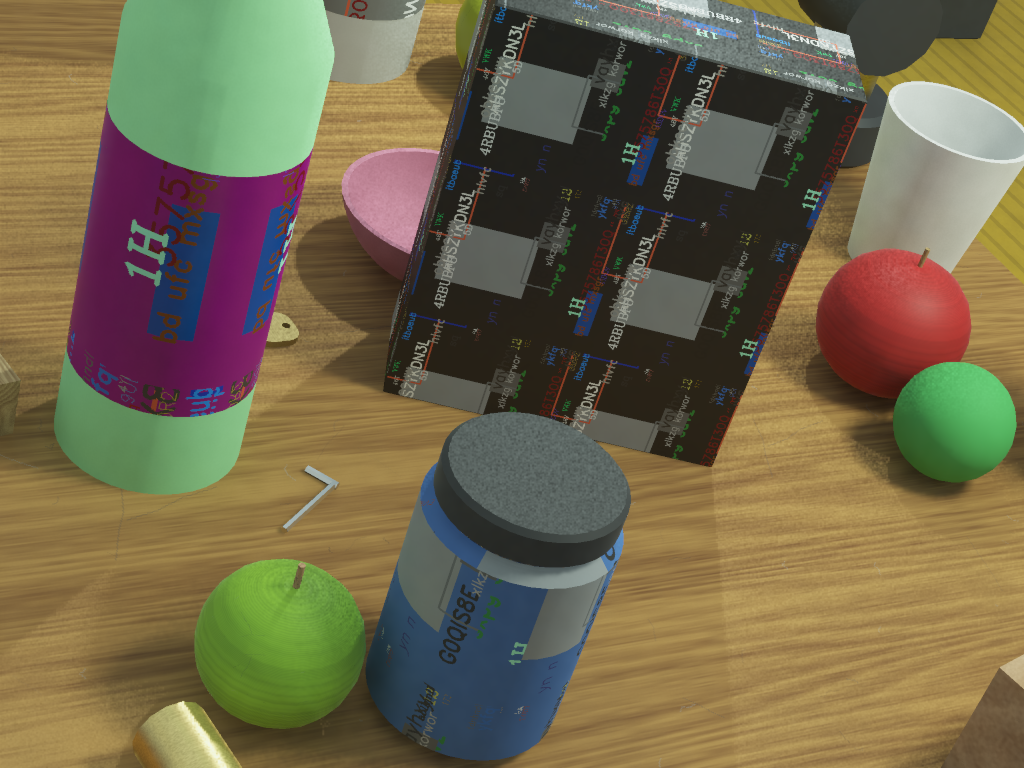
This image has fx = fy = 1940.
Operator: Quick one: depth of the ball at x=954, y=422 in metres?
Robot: around 0.885m
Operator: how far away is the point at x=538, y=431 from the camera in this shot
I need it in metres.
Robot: around 0.677m
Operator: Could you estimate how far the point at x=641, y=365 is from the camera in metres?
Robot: around 0.848m
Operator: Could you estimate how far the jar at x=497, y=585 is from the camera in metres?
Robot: around 0.642m
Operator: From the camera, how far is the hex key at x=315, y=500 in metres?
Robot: around 0.785m
